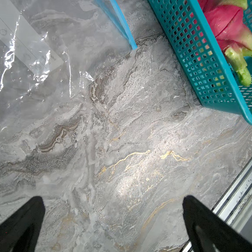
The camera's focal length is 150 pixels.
**what depth is the white label @ (22, 42) at
Report lengths in millimetres. A rough figure will do.**
~245mm

**how much to nudge the hand left or right for the white label @ (22, 42)
Report lengths in millimetres. A rough figure will do.**
left 155mm

**Along the gripper frame's vertical axis, how far is the white label @ (22, 42) from where the gripper points? Report lengths in millimetres. A rough figure will do.**
up 90mm

